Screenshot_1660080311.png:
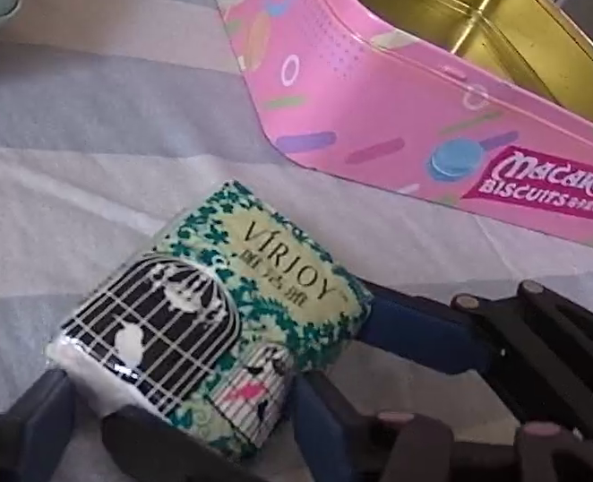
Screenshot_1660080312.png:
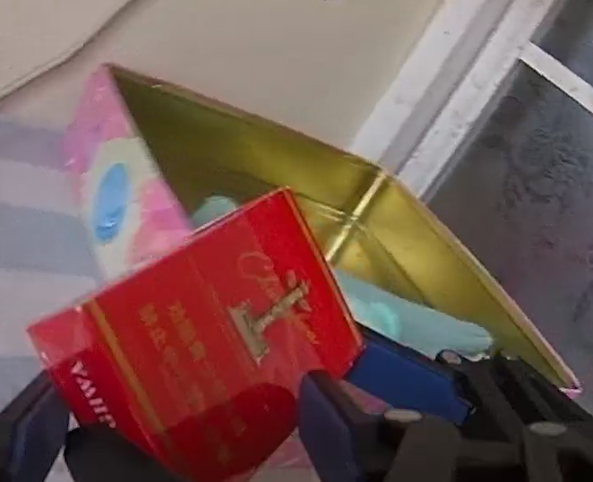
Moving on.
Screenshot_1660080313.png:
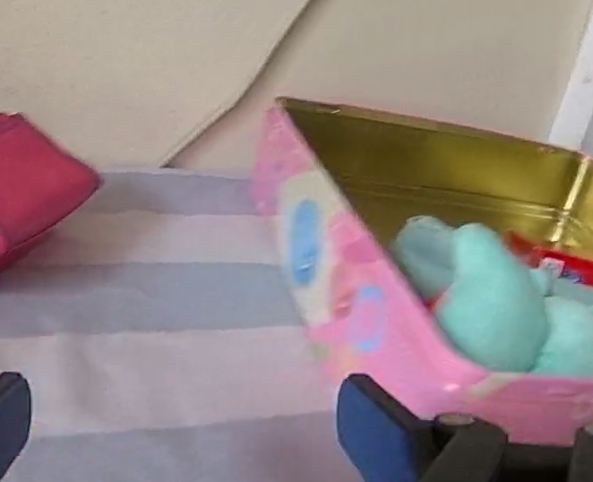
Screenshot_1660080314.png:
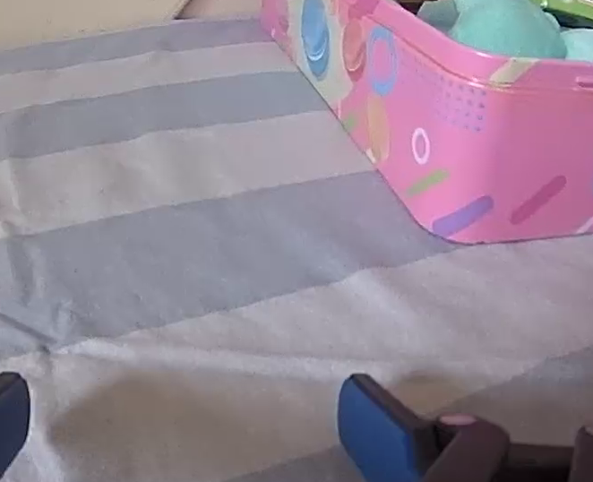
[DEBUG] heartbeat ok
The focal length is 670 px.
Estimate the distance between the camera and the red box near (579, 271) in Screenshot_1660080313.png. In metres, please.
Depth: 0.371m.
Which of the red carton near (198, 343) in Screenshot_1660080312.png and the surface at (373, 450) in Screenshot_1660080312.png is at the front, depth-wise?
The surface at (373, 450) in Screenshot_1660080312.png is closer.
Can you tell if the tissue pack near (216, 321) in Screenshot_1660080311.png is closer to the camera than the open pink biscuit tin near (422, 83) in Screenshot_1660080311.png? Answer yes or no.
yes
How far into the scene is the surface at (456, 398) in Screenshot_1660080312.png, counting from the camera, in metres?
It's roughly 0.198m from the lens.
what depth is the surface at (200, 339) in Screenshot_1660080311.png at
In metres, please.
Around 0.151m.
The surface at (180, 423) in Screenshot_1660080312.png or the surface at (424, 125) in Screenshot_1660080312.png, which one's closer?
It looks like the surface at (180, 423) in Screenshot_1660080312.png is nearer.
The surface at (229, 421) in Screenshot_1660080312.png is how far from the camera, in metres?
About 0.151m from the camera.
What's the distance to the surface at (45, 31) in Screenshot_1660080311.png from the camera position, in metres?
Approximately 0.253m.
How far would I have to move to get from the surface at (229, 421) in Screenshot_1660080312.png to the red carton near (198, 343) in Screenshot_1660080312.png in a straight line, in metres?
They're about 0.020m apart.
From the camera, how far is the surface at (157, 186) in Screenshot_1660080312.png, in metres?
The camera is 0.324m from the surface at (157, 186) in Screenshot_1660080312.png.
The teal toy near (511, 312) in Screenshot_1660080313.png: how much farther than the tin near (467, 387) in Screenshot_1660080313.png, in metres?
Just about 0.051m.
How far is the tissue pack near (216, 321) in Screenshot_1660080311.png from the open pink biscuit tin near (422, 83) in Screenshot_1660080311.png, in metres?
Close to 0.146m.
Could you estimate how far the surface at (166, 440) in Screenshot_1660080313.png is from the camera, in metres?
0.247m or so.
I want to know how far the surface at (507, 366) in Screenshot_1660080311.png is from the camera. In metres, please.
It's roughly 0.179m from the lens.
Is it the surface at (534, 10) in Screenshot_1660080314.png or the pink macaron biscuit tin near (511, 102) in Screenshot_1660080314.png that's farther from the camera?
The surface at (534, 10) in Screenshot_1660080314.png is further away.
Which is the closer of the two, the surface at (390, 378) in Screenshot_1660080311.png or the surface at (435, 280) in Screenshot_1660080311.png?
It looks like the surface at (390, 378) in Screenshot_1660080311.png is nearer.
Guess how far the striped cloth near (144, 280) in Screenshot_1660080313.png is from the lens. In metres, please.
The depth is 0.340m.
